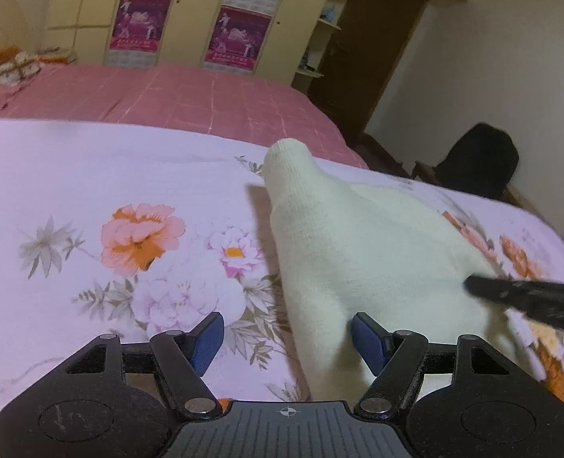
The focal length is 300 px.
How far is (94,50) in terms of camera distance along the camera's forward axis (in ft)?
5.191

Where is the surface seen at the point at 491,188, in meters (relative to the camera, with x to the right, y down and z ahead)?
(1.504, -0.318, 1.786)

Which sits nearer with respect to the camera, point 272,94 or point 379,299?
point 379,299

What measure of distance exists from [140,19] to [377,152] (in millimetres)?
2742

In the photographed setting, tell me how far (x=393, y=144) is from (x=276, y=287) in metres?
3.271

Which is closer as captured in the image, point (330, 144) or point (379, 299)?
point (379, 299)

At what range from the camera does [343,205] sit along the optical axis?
0.642 feet

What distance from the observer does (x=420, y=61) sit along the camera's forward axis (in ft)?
8.540

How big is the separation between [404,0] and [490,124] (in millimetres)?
1584

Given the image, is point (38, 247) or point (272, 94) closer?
point (38, 247)

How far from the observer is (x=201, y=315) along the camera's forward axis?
0.158 meters

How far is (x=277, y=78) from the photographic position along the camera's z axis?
87.86 inches

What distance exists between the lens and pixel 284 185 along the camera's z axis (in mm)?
194

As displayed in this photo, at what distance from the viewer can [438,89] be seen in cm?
243.4

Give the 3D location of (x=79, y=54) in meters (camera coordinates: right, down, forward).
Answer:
(-1.465, -1.293, 1.548)

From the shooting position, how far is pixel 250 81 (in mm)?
1661

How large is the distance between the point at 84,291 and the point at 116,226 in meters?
0.055
